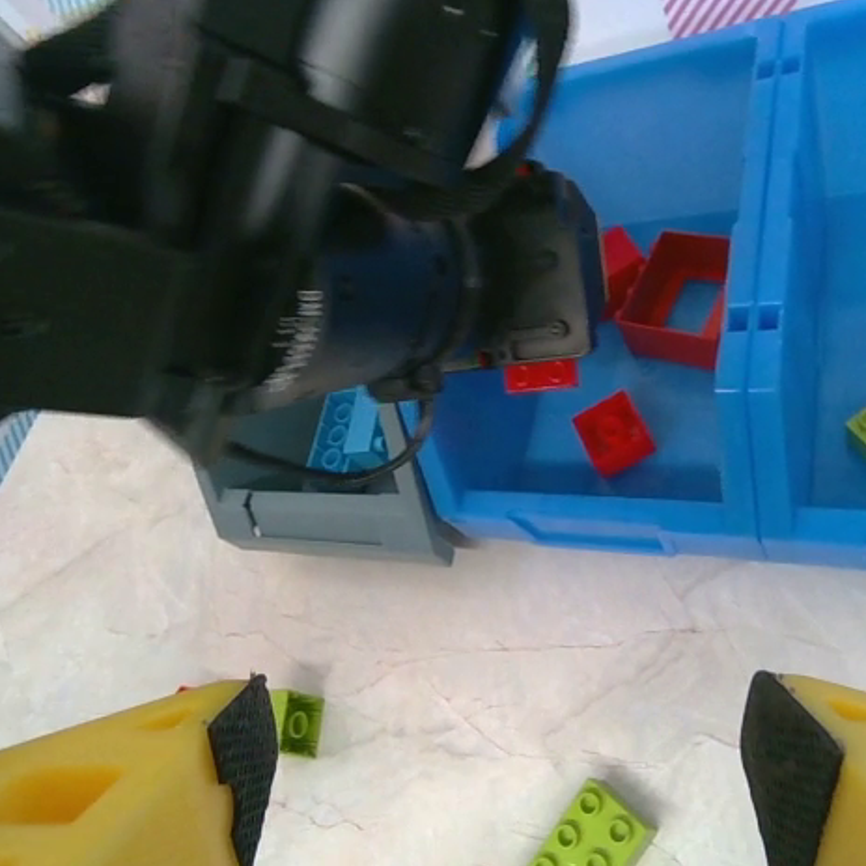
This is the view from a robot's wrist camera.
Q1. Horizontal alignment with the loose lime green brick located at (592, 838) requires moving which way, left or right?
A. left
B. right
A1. B. right

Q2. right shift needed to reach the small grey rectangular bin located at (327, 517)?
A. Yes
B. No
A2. B. No

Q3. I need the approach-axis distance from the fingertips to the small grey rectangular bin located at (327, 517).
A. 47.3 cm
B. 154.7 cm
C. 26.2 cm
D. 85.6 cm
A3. C. 26.2 cm

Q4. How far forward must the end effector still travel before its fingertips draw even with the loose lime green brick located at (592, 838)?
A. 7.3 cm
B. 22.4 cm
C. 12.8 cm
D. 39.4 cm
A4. C. 12.8 cm

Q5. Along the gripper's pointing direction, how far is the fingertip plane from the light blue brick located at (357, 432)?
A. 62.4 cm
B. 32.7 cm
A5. B. 32.7 cm

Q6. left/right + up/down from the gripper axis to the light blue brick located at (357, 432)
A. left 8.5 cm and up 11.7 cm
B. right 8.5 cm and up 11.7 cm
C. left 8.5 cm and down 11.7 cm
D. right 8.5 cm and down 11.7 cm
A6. C. left 8.5 cm and down 11.7 cm

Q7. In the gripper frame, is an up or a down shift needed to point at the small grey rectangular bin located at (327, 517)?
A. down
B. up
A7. A. down

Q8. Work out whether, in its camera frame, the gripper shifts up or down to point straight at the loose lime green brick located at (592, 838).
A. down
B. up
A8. A. down

